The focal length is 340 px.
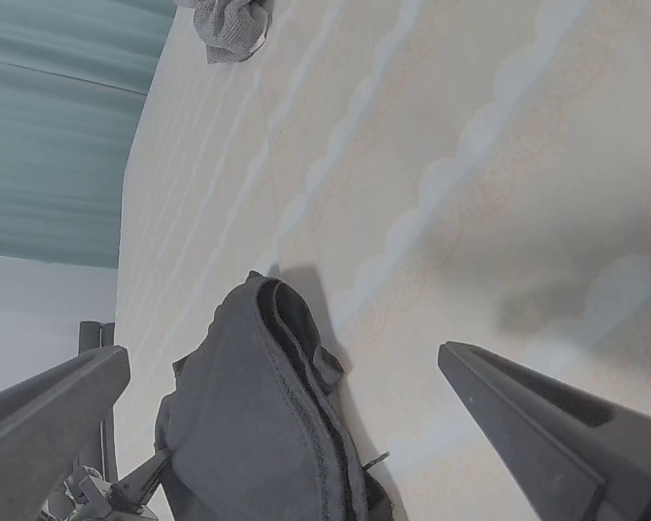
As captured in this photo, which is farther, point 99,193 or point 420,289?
point 99,193

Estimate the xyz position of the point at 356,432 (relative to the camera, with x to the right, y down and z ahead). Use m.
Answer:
(0.017, 0.089, 0.173)

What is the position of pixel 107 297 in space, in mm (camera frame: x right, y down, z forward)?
(-1664, 350, 2331)

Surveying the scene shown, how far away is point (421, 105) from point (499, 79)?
4.0cm

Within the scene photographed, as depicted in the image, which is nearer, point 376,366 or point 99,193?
point 376,366

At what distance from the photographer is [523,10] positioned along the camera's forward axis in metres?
0.104

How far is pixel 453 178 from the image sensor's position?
13.7cm

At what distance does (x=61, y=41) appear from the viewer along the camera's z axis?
101.6 cm

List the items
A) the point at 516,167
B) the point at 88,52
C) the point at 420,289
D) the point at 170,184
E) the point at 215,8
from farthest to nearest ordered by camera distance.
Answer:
the point at 88,52 > the point at 170,184 > the point at 215,8 > the point at 420,289 > the point at 516,167

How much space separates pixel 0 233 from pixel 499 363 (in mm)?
2863

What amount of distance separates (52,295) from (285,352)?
106.69 inches

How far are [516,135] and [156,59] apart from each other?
1.724 meters

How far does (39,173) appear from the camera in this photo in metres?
1.538

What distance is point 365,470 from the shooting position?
164 millimetres

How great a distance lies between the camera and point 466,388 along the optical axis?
90 millimetres

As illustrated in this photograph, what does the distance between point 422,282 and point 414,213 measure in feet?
0.100

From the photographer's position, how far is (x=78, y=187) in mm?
1745

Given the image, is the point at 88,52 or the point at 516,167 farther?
the point at 88,52

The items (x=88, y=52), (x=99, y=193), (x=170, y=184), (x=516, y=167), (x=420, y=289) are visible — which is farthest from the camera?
(x=99, y=193)

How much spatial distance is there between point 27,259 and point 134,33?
1979 mm

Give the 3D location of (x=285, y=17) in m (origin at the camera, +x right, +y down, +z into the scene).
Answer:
(-0.032, -0.219, 0.255)

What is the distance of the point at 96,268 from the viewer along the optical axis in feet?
7.763

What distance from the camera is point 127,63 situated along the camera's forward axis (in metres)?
1.249
